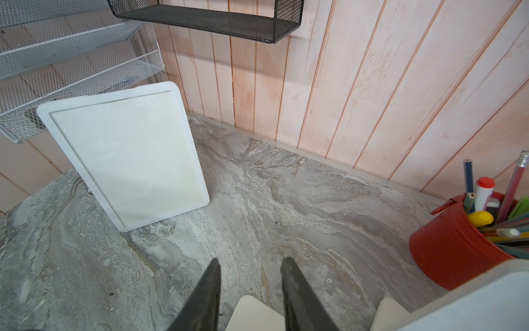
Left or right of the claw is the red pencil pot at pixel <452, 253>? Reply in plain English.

Looks like right.

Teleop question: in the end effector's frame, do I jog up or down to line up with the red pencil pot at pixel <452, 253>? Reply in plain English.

Shift down.

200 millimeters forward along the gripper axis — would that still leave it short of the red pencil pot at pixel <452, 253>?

no

